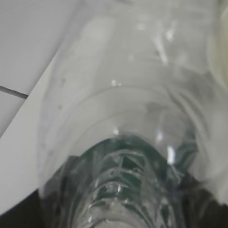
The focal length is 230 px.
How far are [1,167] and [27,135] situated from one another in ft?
0.256

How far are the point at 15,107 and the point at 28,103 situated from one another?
0.021 meters

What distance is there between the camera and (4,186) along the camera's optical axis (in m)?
0.393

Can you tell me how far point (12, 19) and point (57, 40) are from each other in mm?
75

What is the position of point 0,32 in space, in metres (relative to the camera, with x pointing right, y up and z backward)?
(-0.149, 0.108, -0.310)

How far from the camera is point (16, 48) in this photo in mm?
336

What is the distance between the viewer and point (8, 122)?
1.295 feet

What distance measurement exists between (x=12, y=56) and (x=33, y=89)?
2.64 inches

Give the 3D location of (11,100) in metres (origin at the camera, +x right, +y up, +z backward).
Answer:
(-0.161, 0.022, -0.375)

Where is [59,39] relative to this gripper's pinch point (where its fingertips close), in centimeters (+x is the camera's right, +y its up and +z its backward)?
(-9.2, 14.7, -25.3)

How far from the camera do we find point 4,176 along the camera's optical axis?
1.309ft

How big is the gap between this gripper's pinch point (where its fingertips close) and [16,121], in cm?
34.3

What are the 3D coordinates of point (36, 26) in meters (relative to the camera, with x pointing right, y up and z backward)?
(-0.112, 0.126, -0.339)

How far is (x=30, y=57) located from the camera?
1.171ft

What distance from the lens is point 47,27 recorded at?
351mm

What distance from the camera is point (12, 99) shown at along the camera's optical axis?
37.5cm

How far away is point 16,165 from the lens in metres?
0.390

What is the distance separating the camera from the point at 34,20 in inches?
13.07

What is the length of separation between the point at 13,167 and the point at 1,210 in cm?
6.7

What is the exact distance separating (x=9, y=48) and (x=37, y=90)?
82 mm
